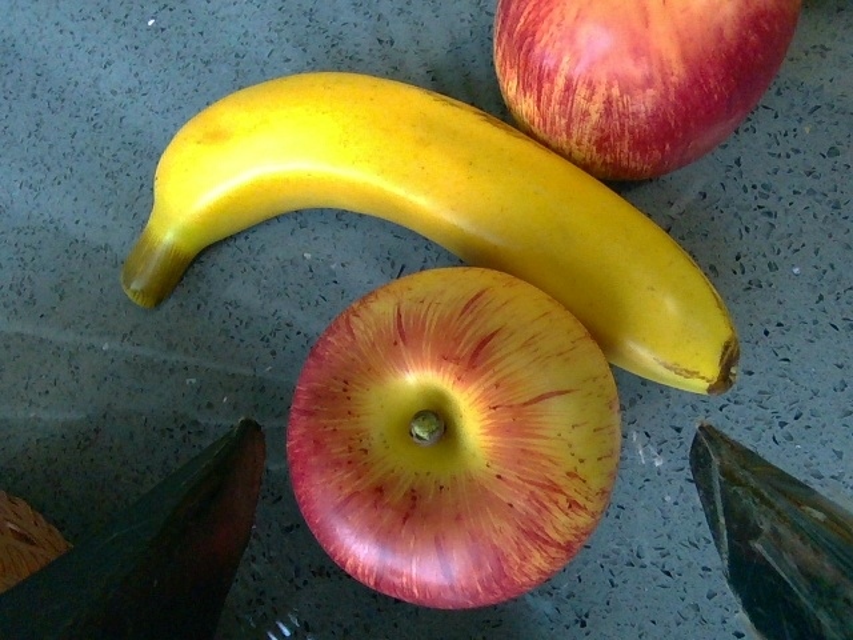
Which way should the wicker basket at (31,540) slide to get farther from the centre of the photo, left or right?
Left.
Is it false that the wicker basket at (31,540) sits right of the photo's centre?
Yes.
